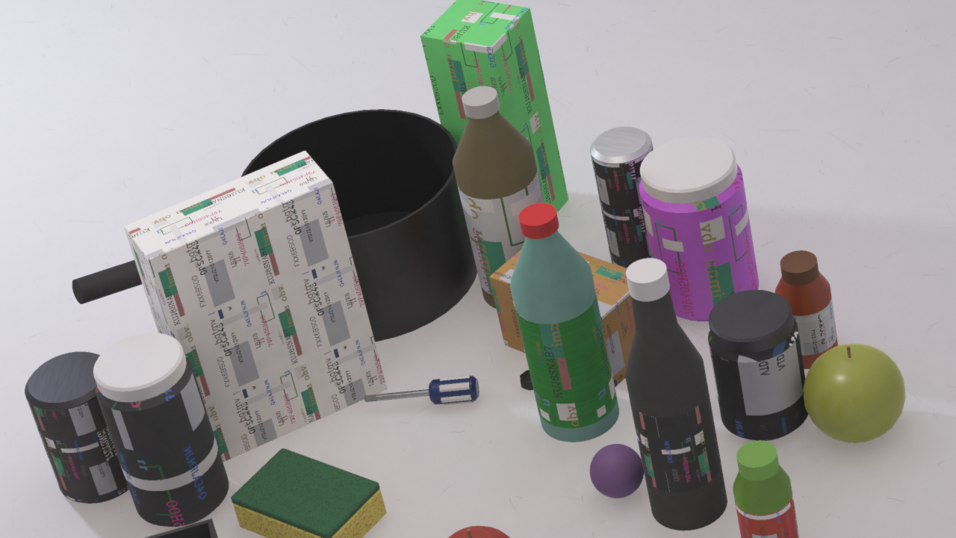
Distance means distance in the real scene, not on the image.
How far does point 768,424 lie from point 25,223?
0.839 m

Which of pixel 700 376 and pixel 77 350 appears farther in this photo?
pixel 77 350

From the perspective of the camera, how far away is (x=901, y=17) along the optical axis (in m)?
2.579

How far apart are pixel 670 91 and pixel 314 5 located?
45.6cm

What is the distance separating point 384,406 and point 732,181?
0.350 meters

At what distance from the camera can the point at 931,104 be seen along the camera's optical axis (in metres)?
2.451

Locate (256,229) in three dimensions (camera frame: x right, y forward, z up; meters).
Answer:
(-0.177, 2.123, 0.032)

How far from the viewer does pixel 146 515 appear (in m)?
2.164

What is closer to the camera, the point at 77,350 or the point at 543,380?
the point at 543,380

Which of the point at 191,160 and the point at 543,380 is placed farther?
the point at 191,160

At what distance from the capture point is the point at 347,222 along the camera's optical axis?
2.466 m

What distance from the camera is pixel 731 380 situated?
81.95 inches

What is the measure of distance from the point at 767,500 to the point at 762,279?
0.371m

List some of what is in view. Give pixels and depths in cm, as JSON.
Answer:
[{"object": "ball", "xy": [616, 471], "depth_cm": 206.6}]

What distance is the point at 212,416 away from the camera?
7.196 ft

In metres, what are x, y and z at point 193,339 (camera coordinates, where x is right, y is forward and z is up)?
(-0.230, 2.148, -0.057)

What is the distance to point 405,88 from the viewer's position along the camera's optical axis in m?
2.643

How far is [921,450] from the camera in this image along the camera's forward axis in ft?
6.800
